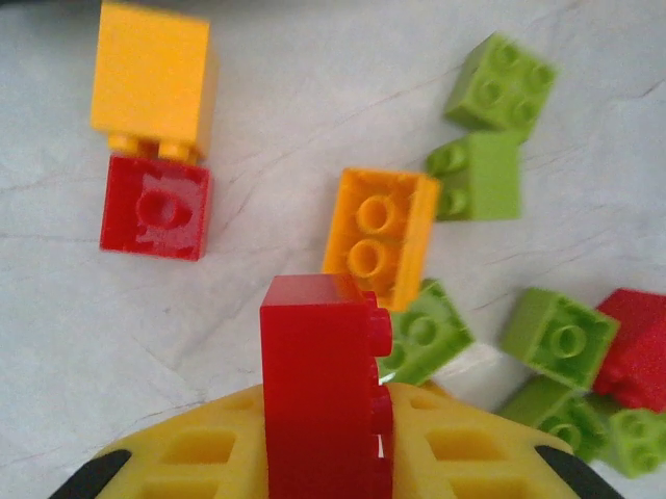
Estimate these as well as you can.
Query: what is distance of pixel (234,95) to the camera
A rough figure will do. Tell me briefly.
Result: Close to 159 mm.
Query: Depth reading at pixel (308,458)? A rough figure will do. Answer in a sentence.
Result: That's 69 mm.
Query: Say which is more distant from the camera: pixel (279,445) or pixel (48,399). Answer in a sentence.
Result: Pixel (48,399) is more distant.
